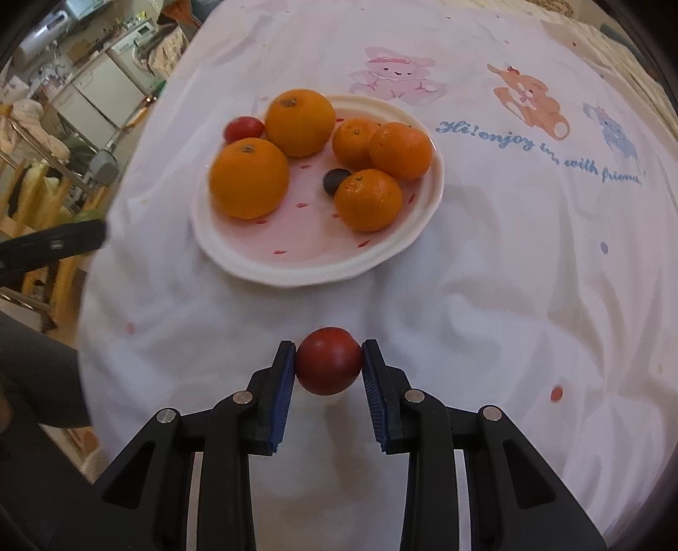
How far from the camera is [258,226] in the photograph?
195 mm

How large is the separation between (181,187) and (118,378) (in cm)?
18.3

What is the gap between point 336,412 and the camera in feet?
0.438

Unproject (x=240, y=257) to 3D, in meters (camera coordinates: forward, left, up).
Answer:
(0.169, 0.059, 0.016)

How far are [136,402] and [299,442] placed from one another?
0.137 meters

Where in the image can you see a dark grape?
(335,179)

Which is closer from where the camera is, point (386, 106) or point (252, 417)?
point (252, 417)

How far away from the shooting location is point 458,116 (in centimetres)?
18.9

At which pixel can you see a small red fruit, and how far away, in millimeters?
(329,360), 110 millimeters

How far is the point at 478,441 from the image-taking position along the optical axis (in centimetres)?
6.0

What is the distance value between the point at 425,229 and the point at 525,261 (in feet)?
0.248

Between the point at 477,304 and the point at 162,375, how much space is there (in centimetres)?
22.6

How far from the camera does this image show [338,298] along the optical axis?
0.539ft

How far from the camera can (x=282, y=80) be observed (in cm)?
24.9

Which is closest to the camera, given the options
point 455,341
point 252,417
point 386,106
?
point 252,417

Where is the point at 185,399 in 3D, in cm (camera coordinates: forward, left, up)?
(15.0, 10.0, -8.2)

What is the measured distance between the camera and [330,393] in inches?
4.50

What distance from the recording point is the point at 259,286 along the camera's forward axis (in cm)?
17.6
